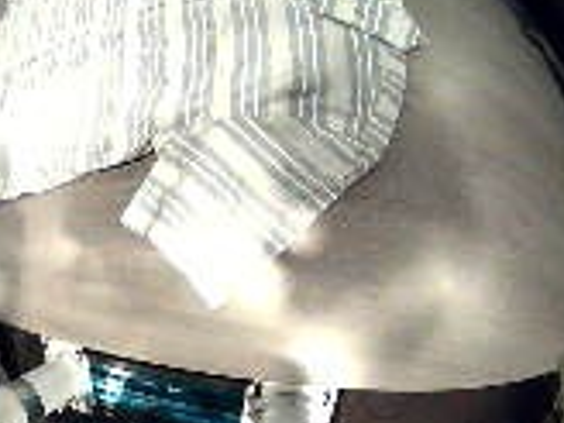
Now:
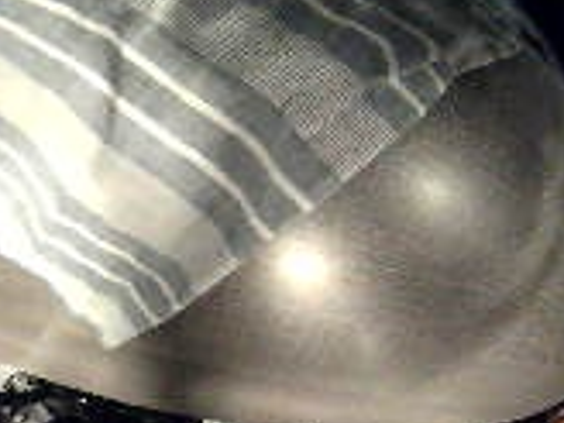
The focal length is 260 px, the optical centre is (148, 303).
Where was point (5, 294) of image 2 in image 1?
[146, 288]
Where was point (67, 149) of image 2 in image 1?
[214, 218]
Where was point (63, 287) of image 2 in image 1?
[195, 276]
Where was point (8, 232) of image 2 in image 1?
[173, 248]
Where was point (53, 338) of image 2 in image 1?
[167, 318]
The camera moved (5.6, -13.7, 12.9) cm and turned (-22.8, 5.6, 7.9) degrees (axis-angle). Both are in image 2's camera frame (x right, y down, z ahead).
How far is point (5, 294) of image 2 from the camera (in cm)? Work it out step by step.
In image 1: (146, 288)
Lens distortion: too large to triangulate
Depth ≈ 16.8 cm
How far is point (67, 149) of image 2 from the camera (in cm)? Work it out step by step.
In image 1: (214, 218)
Lens distortion: too large to triangulate
Depth ≈ 8.2 cm
